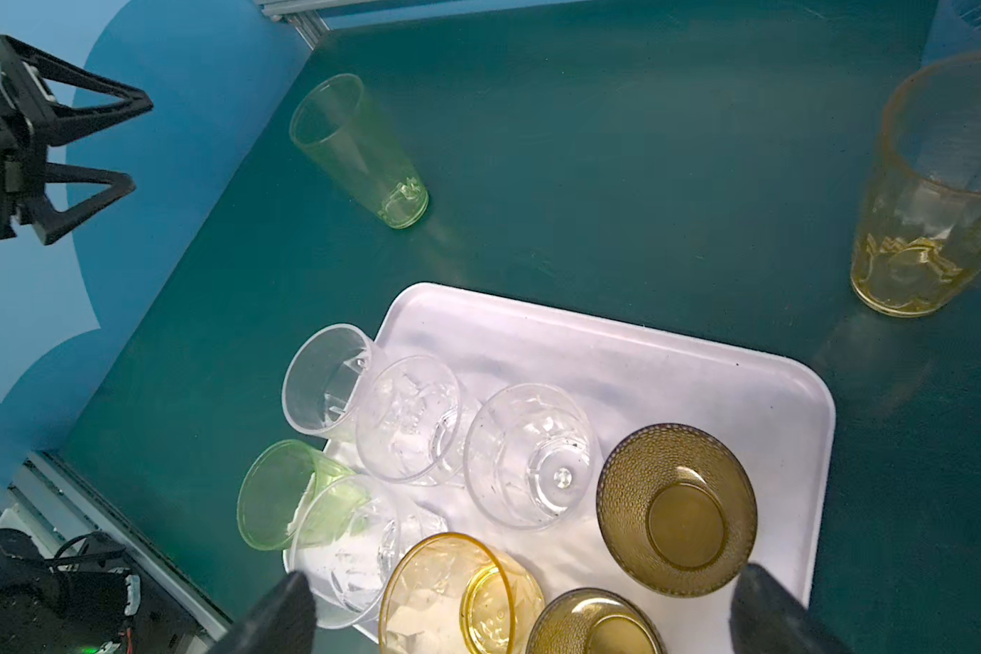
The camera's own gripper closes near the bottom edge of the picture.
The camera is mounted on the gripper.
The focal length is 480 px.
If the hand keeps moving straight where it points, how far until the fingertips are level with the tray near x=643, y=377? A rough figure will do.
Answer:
The approach depth from the fingertips to the tray near x=643, y=377 is about 0.26 m.
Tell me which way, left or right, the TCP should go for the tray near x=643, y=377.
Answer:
To reach the tray near x=643, y=377, the hand has to go right.
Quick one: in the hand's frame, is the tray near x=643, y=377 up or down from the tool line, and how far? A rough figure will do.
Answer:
For the arm to point straight at the tray near x=643, y=377, its up/down shift in the gripper frame is 0.11 m down.
